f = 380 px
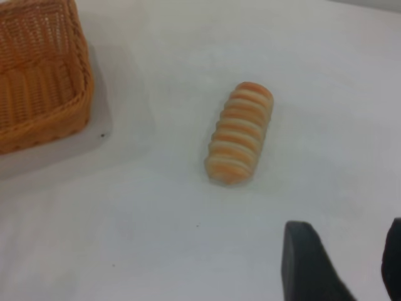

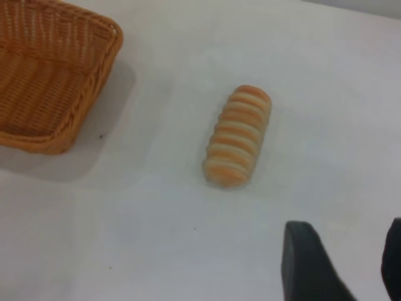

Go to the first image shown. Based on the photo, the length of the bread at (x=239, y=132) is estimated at 14 centimeters.
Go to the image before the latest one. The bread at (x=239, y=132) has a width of 6 centimeters.
